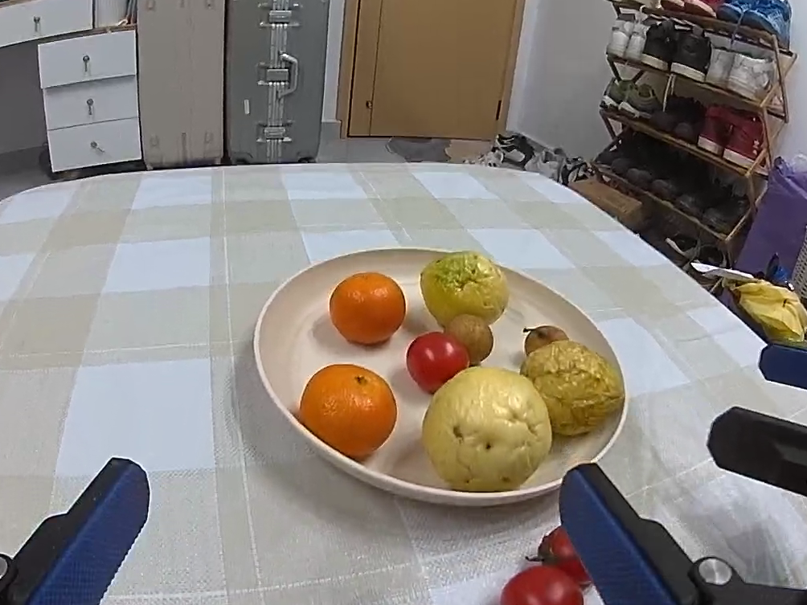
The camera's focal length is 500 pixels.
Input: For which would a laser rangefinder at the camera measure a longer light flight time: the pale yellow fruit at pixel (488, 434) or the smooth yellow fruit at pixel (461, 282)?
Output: the smooth yellow fruit
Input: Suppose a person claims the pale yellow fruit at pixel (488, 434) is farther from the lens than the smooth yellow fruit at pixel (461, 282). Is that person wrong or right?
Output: wrong
